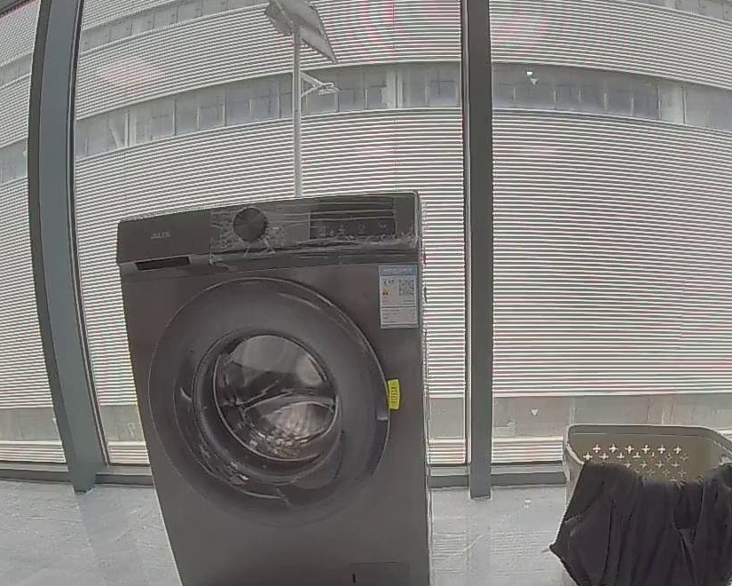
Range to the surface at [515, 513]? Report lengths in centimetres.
~119.7 centimetres.
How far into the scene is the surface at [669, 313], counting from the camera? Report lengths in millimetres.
~1365 millimetres.
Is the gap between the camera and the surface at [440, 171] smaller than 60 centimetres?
Nope.
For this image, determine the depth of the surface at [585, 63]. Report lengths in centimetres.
~136.3 centimetres.
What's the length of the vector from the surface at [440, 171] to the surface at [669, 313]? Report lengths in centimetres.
~89.9 centimetres.
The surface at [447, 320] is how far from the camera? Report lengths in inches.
~56.4 inches.
